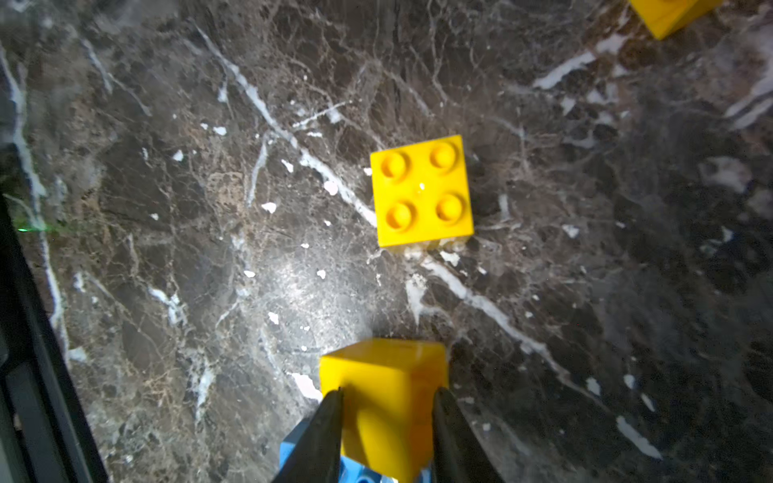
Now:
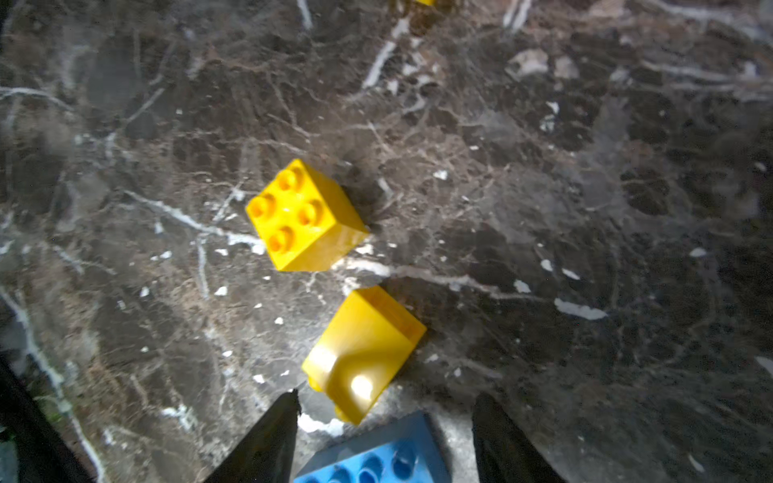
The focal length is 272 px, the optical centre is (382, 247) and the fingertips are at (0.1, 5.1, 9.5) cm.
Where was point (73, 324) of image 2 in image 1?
[78, 141]
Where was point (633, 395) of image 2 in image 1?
out of view
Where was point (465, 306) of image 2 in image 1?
[527, 371]
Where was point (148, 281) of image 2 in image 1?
[187, 147]
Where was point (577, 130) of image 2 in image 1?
[736, 273]
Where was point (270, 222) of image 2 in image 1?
[395, 189]
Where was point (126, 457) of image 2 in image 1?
[92, 312]
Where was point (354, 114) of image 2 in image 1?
[508, 108]
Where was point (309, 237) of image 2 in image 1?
[434, 232]
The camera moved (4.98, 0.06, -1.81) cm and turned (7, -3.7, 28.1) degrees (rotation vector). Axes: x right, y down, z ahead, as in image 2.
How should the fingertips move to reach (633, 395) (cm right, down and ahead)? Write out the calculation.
Same point in image 1: out of view, so can't triangulate
Depth ≈ 10.4 cm
Right of the camera ≈ 9.7 cm
Down from the camera ≈ 5.3 cm
Offset = (right, down, depth) − fingertips = (9.7, 5.3, 10.4) − (0.1, 5.1, 9.5) = (9.6, 0.2, 0.9) cm
If I closed now, would that point be between the fingertips? no
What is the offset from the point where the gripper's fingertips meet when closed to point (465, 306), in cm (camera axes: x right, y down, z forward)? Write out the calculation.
Same point in image 1: (527, 371)
Lens distortion: small
Corrected for the turn = (527, 371) rotated by (-7, 3.7, -28.1) degrees = (612, 321)
Parallax in x = 612 − 465 = 147 px
Pixels from centre = 612 − 382 = 230 px
Depth = (focal length × move right − pixels from centre × move ahead) / parallax = (272 × 4.98 − 230 × (-1.81)) / 147 = (1354.56 − (-416.3)) / 147 = 1770.86 / 147 = 12.0 cm
Right of the camera ≈ 3.7 cm
Down from the camera ≈ 2.4 cm
Offset = (right, down, depth) − fingertips = (3.7, 2.4, 12.0) − (0.1, 5.1, 9.5) = (3.6, -2.7, 2.5) cm
If I closed now, would that point be between the fingertips? no
